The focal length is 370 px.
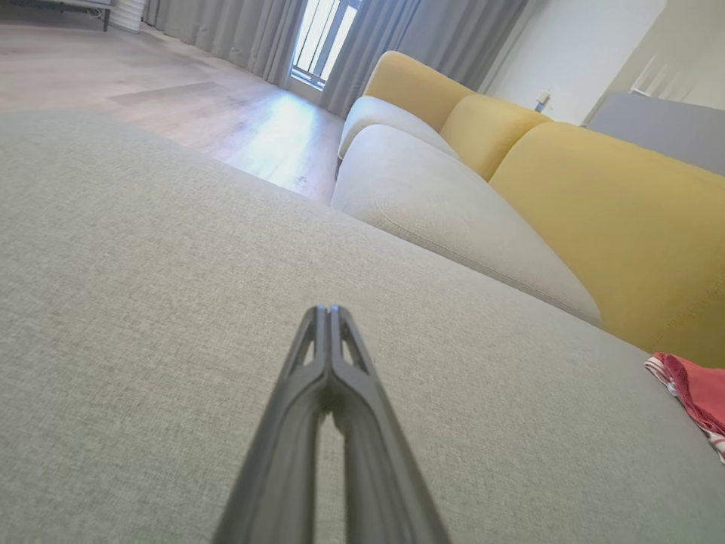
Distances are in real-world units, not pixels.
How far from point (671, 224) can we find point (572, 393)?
2.228 ft

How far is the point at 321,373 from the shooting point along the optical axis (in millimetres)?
76

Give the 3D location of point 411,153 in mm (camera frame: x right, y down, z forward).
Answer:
(143, -349, 1123)

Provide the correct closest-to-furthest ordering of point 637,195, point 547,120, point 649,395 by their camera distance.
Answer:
point 649,395, point 637,195, point 547,120

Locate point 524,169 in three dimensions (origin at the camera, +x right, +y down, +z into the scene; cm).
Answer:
(60.0, -38.1, 144.9)

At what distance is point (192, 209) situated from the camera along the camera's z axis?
0.289 meters

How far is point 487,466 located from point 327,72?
3.861 m

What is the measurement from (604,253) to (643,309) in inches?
7.45

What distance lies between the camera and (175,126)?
1.462 metres

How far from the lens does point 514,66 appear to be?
111.56 inches

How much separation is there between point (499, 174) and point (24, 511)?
1746 millimetres

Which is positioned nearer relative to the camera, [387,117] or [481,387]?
[481,387]

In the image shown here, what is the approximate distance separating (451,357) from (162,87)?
213.3cm

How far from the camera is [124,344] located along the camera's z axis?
0.556 ft

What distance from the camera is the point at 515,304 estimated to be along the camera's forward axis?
44.4 centimetres

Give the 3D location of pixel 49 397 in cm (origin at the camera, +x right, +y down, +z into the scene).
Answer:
(-13.0, 5.2, 13.7)

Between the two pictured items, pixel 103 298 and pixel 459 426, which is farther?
pixel 459 426

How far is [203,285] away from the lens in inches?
8.82

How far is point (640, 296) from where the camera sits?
0.778m

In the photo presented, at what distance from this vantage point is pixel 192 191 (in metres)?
0.317

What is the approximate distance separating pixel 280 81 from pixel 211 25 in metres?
0.742

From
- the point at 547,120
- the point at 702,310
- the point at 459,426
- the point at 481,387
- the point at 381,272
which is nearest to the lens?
the point at 459,426

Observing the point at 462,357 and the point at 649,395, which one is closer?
the point at 462,357
